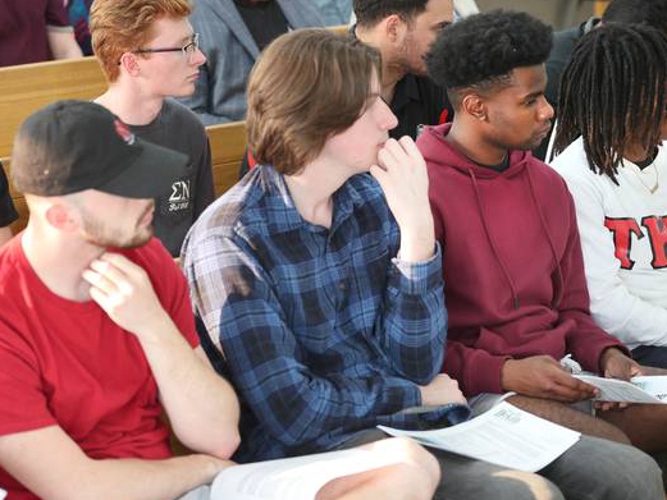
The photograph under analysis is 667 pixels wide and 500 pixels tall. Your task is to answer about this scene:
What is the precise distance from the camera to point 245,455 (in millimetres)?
2076

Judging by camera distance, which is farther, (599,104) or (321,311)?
(599,104)

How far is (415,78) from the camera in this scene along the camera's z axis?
3210 millimetres

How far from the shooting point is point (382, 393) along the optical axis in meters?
2.07

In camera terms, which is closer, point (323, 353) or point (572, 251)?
point (323, 353)

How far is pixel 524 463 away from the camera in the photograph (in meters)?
1.98

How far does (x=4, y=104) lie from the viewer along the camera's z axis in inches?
124

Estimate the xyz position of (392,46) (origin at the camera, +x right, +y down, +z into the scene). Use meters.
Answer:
(0.15, -0.52, 3.12)

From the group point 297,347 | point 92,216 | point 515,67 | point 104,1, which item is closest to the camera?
point 92,216

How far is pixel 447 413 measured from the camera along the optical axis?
2.15 m

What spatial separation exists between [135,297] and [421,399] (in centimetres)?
63

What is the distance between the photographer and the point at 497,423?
6.86 ft

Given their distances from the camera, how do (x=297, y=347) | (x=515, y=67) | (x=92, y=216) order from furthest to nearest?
(x=515, y=67), (x=297, y=347), (x=92, y=216)

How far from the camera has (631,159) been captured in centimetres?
266

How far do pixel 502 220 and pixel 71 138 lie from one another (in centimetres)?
99

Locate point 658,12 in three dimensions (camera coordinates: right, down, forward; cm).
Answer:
(90, -66, 337)

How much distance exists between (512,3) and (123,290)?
6586 mm

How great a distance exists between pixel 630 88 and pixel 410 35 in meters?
0.69

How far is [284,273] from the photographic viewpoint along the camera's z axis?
6.60 feet

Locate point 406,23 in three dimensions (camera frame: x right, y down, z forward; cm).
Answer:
(19, -58, 311)

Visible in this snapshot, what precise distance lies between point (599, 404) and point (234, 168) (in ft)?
3.78

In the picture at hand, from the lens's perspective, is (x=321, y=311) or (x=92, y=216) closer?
(x=92, y=216)

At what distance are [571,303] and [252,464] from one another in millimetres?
897
